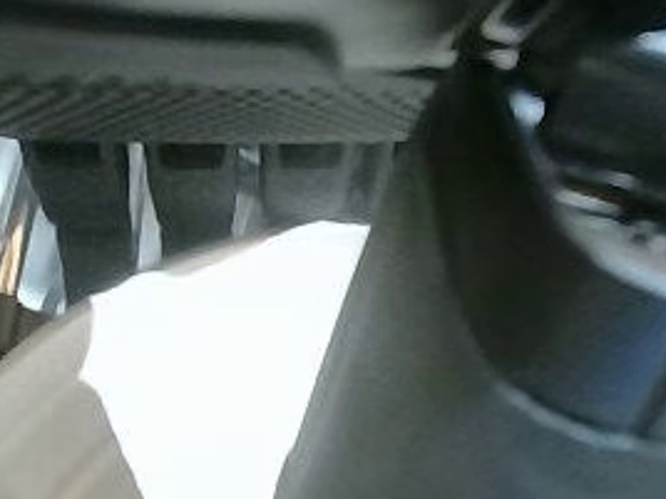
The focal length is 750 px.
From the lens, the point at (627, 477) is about 52 millimeters away.
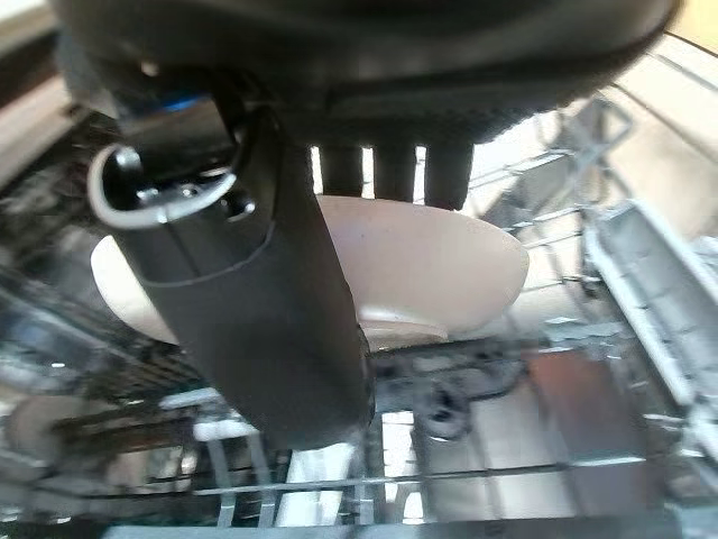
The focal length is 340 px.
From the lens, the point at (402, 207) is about 93 millimeters away.
